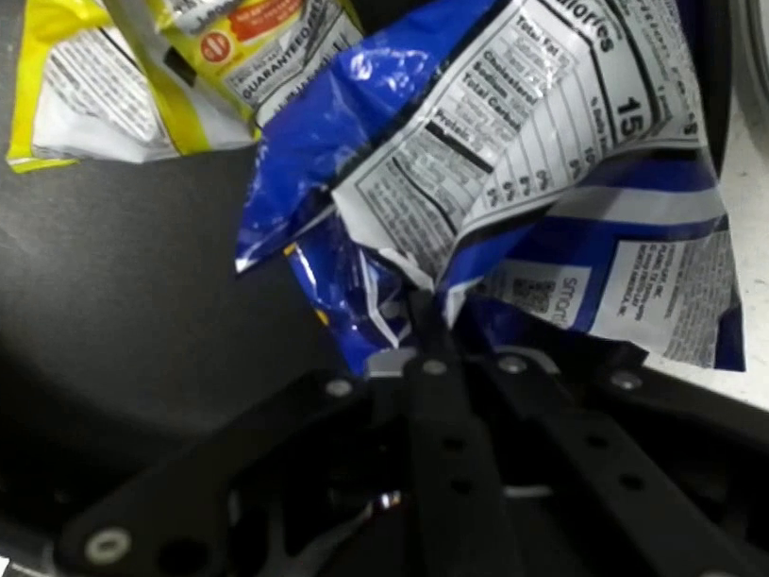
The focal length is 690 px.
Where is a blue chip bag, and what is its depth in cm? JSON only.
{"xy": [485, 169], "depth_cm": 14.6}
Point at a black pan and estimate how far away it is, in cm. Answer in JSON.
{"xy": [3, 325], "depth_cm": 24.2}
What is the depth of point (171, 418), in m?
0.25
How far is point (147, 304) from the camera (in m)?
0.25
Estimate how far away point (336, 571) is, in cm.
8.1
